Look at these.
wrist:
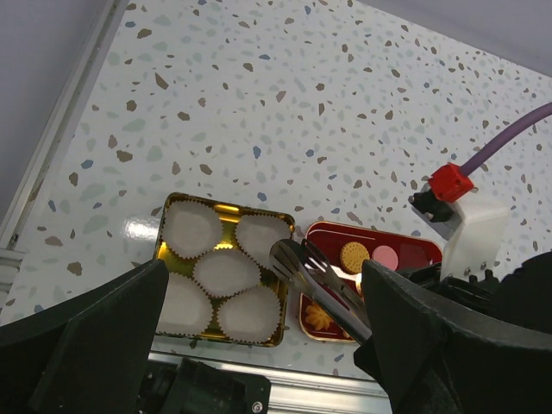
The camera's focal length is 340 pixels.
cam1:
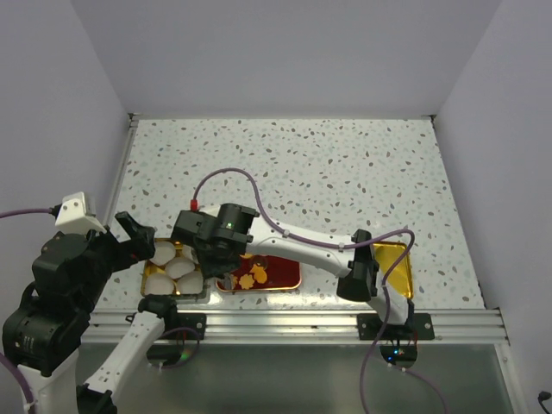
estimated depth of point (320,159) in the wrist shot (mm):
555
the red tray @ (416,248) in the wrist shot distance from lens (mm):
549
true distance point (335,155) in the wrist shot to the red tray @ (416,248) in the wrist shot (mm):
204
